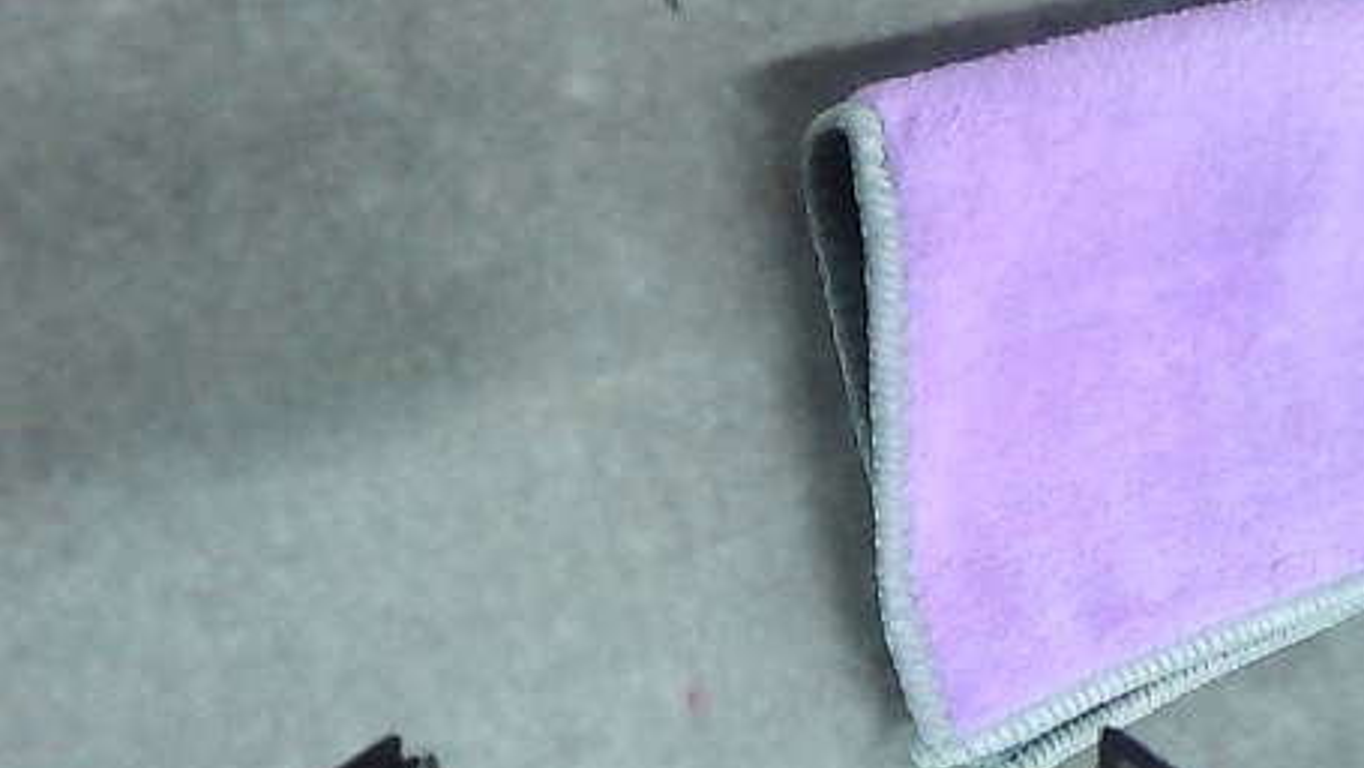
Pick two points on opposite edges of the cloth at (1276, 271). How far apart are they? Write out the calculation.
True span ≈ 12.4 cm
Opposite edges: (1228, 3), (1339, 620)
Span in pixels = sqrt((1339 - 1228)^2 + (620 - 3)^2) = 627 px
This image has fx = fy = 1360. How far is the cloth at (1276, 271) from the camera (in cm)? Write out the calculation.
Distance = focal length * true span / span in pixels = 1360 * 12.4 / 627 = 26.9 cm
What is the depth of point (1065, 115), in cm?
22.4
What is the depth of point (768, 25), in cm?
22.4
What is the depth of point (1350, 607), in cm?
27.8
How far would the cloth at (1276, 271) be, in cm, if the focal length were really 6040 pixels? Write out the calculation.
Distance = focal length * true span / span in pixels = 6040 * 12.4 / 627 = 119.5 cm
